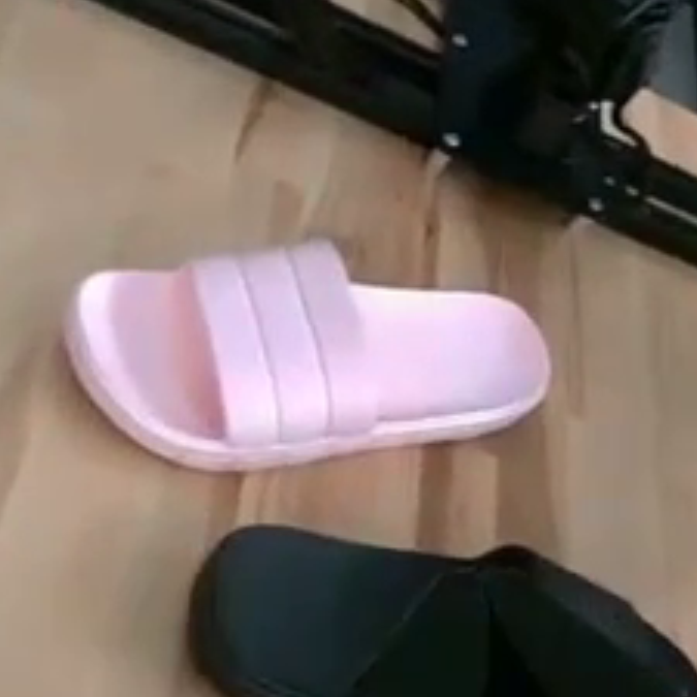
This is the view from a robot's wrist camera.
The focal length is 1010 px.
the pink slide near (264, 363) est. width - 0.098 m
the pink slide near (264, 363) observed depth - 0.440 m
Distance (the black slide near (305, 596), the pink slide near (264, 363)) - 0.103 m
